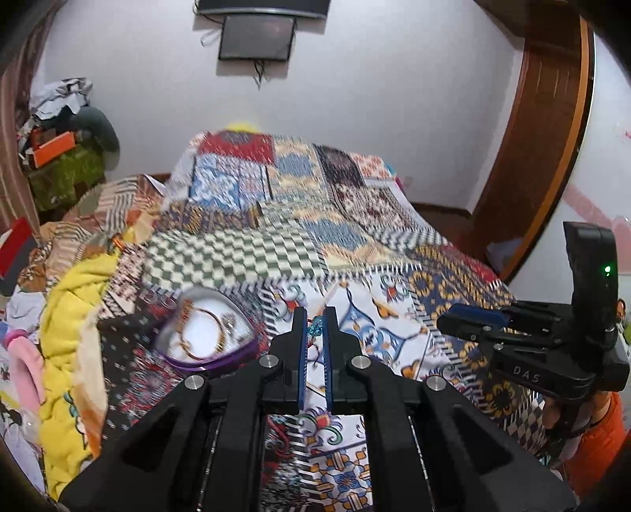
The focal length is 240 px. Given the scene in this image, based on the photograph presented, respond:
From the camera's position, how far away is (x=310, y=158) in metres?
0.749

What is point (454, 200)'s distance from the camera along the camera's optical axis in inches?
80.22

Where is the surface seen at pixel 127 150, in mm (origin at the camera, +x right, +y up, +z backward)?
(-1253, 687, -1131)

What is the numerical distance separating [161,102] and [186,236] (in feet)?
4.391

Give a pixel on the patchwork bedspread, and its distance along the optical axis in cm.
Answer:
(244, 256), 32.0 cm

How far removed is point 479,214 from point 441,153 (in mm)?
718

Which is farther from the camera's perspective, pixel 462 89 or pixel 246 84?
pixel 462 89

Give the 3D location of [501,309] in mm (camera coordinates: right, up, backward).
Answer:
(165, -50, -166)

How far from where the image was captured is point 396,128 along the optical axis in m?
1.483

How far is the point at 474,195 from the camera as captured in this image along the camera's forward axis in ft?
6.489

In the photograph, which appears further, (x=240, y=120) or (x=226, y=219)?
(x=240, y=120)

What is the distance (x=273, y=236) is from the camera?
0.367m

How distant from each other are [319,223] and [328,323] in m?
0.377

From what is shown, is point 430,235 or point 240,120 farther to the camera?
point 240,120

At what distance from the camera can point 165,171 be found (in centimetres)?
132.8

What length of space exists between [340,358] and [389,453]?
0.044 meters

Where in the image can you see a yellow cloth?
(71,315)

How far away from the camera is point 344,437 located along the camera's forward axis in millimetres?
178

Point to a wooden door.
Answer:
[544, 138]

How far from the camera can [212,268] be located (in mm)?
300
